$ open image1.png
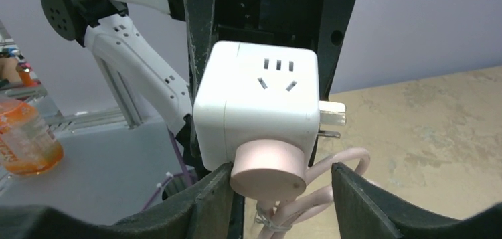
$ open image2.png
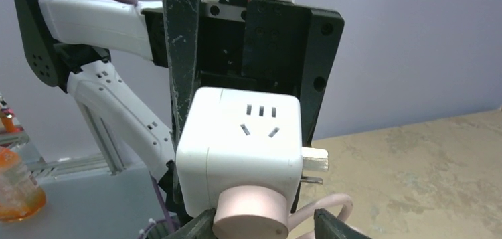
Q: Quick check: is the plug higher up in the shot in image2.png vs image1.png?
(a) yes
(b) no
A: b
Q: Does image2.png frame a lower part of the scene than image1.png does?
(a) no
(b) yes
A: a
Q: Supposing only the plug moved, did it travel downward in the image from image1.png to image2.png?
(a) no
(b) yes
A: b
